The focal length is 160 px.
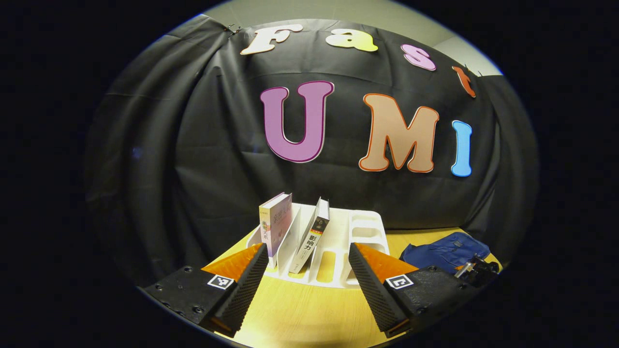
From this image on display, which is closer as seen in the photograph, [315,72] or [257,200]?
[315,72]

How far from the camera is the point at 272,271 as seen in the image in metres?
0.353

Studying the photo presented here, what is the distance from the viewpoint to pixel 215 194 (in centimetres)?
56.2

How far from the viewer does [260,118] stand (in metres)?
0.503

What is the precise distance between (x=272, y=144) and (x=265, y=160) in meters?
0.072

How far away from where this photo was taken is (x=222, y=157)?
538mm

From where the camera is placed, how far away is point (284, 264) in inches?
14.73

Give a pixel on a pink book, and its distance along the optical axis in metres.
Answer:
(275, 226), 0.356 metres

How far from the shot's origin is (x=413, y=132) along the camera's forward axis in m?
0.437

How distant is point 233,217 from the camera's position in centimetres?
61.5

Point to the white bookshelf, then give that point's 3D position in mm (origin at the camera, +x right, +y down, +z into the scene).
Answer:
(338, 256), at (94, 301, 457)

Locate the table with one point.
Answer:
(299, 318)

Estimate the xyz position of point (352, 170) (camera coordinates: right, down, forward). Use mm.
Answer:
(143, -28, 512)

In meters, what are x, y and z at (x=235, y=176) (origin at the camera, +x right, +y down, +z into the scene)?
(-0.308, -0.007, 0.578)

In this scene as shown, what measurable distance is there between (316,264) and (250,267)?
1.327ft

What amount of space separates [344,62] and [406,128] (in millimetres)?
351

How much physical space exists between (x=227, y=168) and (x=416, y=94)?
0.803 m

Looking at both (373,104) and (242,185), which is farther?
(242,185)

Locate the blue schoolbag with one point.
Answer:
(442, 251)

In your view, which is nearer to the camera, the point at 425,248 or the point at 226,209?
the point at 425,248

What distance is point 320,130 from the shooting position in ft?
1.566
